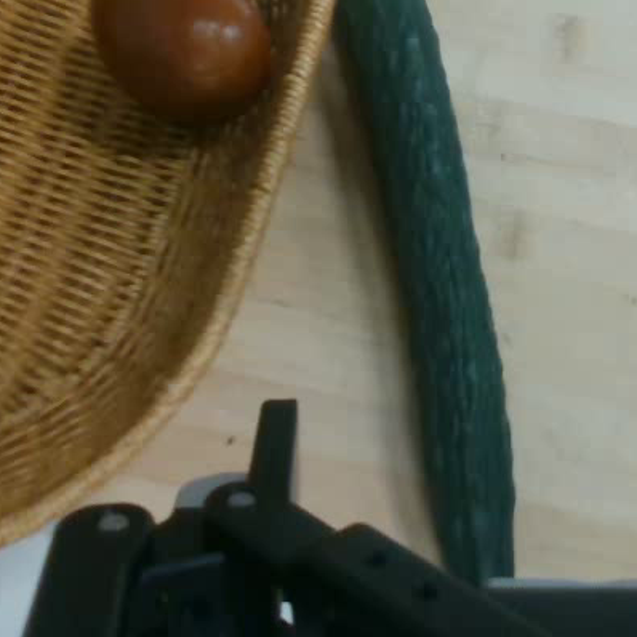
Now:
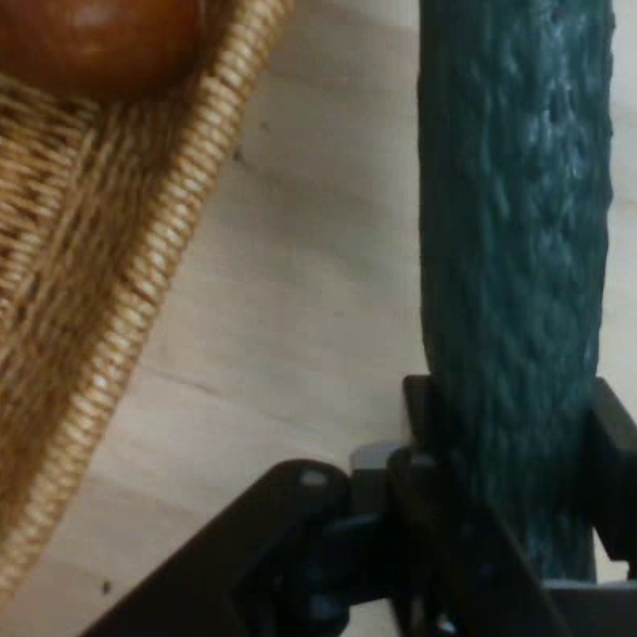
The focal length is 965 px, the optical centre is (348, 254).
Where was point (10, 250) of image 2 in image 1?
[150, 225]
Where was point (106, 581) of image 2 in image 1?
[230, 437]
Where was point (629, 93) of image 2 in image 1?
[519, 96]
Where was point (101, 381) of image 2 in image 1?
[247, 240]
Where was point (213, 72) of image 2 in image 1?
[290, 71]
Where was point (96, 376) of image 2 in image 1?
[245, 237]
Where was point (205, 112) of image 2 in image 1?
[288, 91]
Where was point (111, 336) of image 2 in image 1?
[250, 215]
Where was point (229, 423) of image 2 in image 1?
[299, 323]
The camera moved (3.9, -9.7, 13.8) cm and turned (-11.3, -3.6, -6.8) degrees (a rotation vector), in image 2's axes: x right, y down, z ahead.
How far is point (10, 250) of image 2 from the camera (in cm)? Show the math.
Match in image 1: (150, 225)
Lens distortion: small
Without the rotation = (150, 225) rotated by (11.3, 3.6, 6.8) degrees = (224, 12)
Parallax in y = 12 − 250 = -238 px
Pixels from centre = 12 − 254 = -242 px
Depth = (focal length × move down − pixels from centre × move ahead) ÷ parallax = (965 × (-9.7) − (-242) × 13.8) ÷ (-238) = (-9360.5 − (-3339.6)) ÷ (-238) = -6020.9 ÷ (-238) = 25.3 cm
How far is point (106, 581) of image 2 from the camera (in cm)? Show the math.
Match in image 1: (230, 437)
Lens distortion: small
Without the rotation = (230, 437) rotated by (11.3, 3.6, 6.8) degrees = (283, 233)
Parallax in y = 233 − 581 = -348 px
Pixels from centre = 233 − 254 = -21 px
Depth = (focal length × move down − pixels from centre × move ahead) ÷ parallax = (965 × (-9.7) − (-21) × 13.8) ÷ (-348) = (-9360.5 − (-289.8)) ÷ (-348) = -9070.7 ÷ (-348) = 26.1 cm
